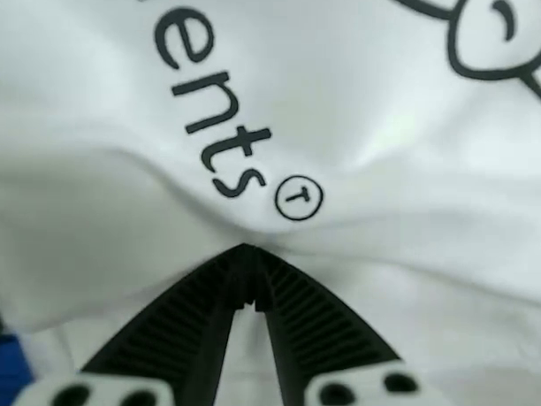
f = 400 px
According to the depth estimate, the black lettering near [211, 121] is 10.5cm from the camera.
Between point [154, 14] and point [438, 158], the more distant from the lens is point [438, 158].
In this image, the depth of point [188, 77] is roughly 9.9cm.
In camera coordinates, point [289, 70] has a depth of 9.8cm.
